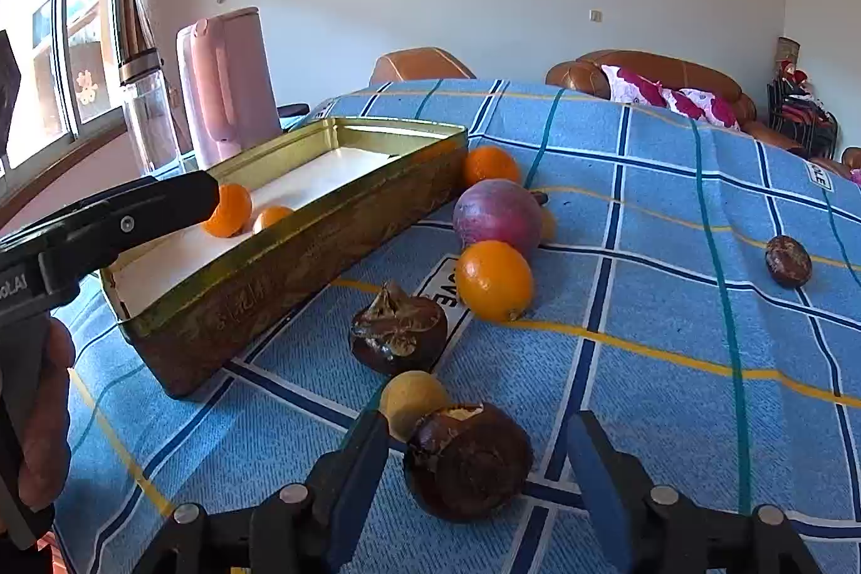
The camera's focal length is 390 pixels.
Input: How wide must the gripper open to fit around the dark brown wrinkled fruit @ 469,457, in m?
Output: Approximately 0.037 metres.
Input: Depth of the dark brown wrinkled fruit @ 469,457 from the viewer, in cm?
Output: Approximately 9.8 centimetres.
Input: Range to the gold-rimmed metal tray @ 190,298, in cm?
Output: Approximately 14.4 centimetres.
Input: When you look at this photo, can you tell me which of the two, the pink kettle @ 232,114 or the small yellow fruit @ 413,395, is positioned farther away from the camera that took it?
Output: The pink kettle.
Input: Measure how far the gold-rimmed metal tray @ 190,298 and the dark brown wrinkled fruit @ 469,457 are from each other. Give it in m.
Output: Approximately 0.147 metres.
